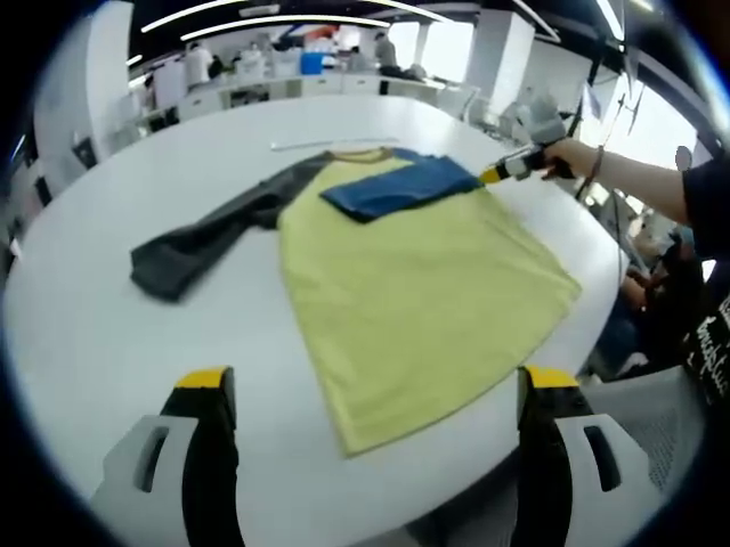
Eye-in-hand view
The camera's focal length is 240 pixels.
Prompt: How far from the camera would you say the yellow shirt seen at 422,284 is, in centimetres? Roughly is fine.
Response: 24 cm

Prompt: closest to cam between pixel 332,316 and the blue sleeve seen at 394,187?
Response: pixel 332,316

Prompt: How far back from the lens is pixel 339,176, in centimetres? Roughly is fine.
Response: 35 cm

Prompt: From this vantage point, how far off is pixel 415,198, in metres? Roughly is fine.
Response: 0.33 m

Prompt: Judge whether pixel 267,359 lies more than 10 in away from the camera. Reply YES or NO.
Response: NO

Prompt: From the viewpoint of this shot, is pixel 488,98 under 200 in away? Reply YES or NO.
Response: YES

